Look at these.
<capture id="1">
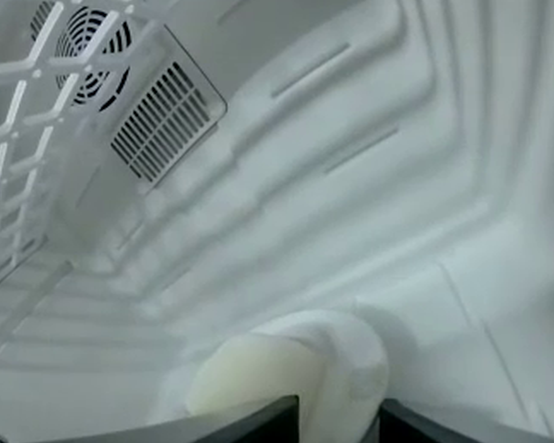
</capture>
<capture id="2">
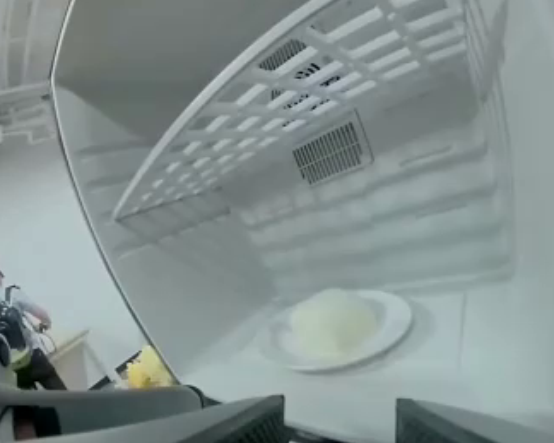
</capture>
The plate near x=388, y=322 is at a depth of eight inches.
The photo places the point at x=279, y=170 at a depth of fourteen inches.
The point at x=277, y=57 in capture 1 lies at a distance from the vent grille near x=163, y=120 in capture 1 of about four inches.
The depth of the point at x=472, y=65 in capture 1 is four inches.
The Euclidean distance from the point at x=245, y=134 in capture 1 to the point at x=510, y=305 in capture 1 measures seven inches.
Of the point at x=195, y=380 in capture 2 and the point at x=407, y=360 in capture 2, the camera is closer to the point at x=407, y=360 in capture 2.
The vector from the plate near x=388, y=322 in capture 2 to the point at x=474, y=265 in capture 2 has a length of five inches.
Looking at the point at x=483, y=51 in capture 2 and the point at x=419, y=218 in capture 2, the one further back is the point at x=419, y=218 in capture 2.
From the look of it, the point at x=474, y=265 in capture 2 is nine inches from the camera.
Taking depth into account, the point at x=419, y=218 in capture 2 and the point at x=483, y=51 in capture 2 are seven inches apart.
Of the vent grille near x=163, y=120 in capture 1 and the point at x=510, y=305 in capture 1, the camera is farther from the vent grille near x=163, y=120 in capture 1.
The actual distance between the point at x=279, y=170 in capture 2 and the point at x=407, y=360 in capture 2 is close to eleven inches.
